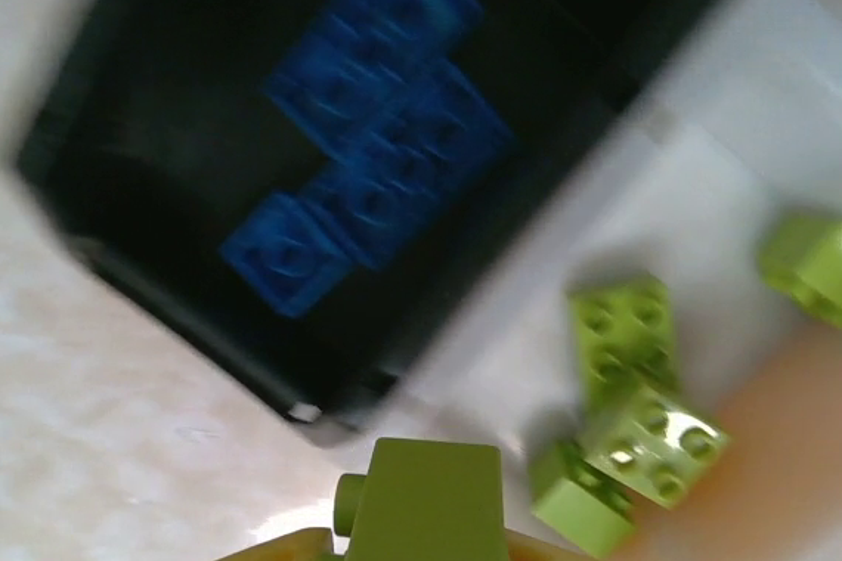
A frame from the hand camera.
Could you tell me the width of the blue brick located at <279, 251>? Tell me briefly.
Somewhere near 0.037 meters.
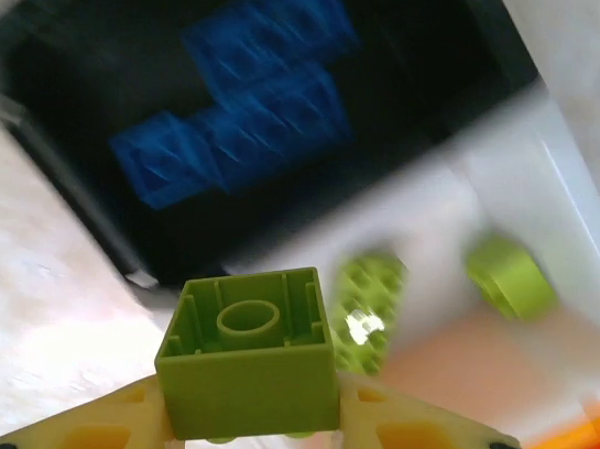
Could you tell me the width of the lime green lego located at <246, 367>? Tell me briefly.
Somewhere near 0.032 meters.
